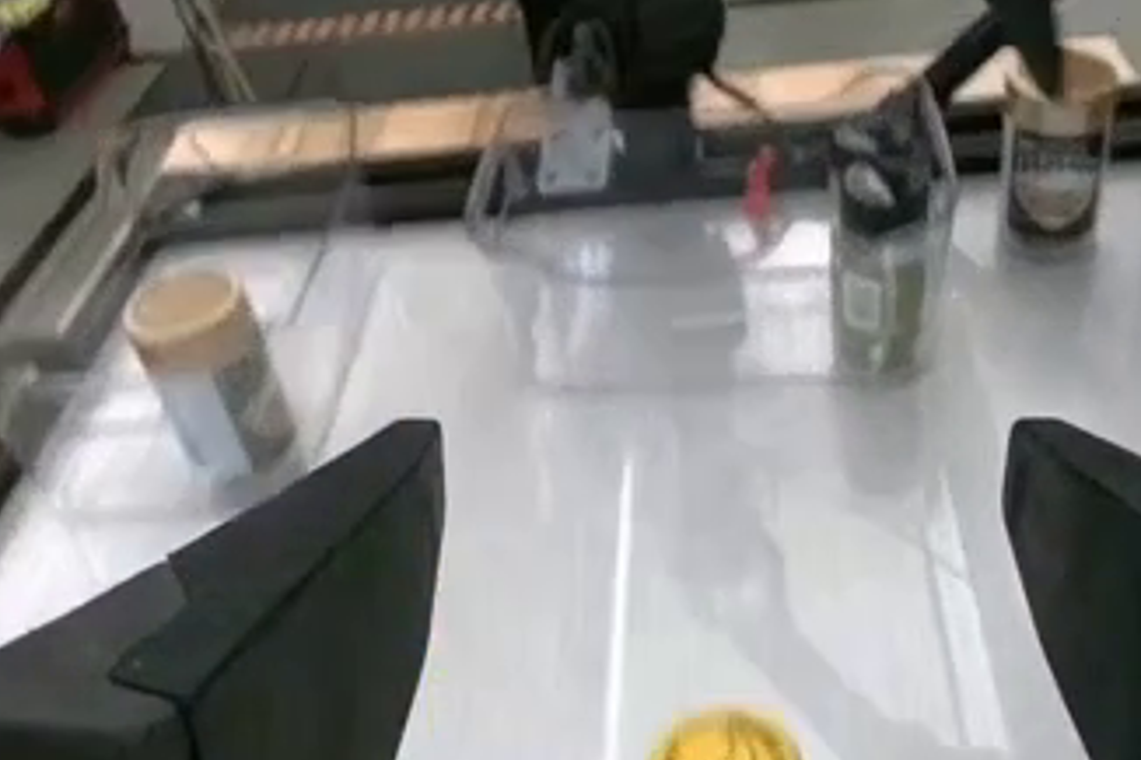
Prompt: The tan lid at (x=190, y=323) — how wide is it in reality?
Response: roughly 5.6 cm

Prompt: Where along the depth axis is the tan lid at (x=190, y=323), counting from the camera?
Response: Depth: 54.5 cm.

